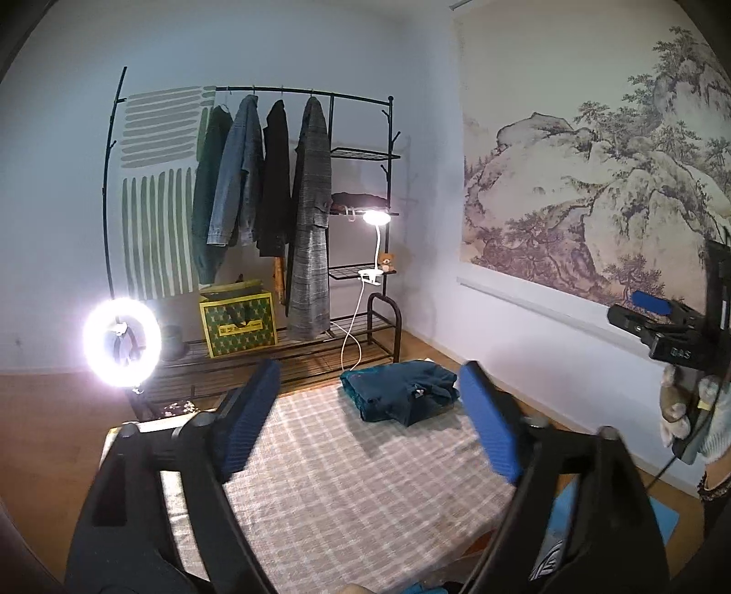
Prompt: How far away from the viewer does pixel column 156, row 204 sit?
[A] 1.425 m [B] 0.911 m
Response: B

Prompt: i need the depth for pixel column 286, row 493
[A] 0.233 m [B] 0.479 m
Response: B

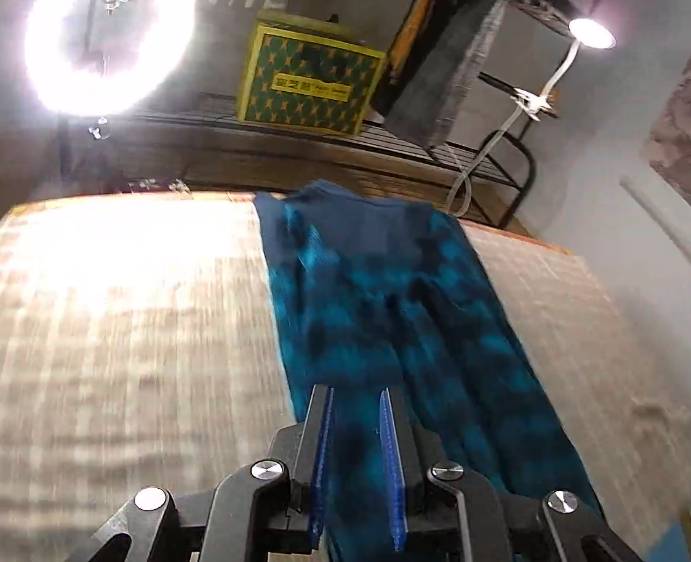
Prompt: How far away from the viewer does pixel column 515, row 74 sit?
[A] 5.078 m [B] 2.639 m [C] 1.371 m
Response: C

Prompt: i need the depth for pixel column 270, row 64
[A] 0.835 m [B] 0.409 m [C] 1.706 m [D] 3.483 m
Response: A

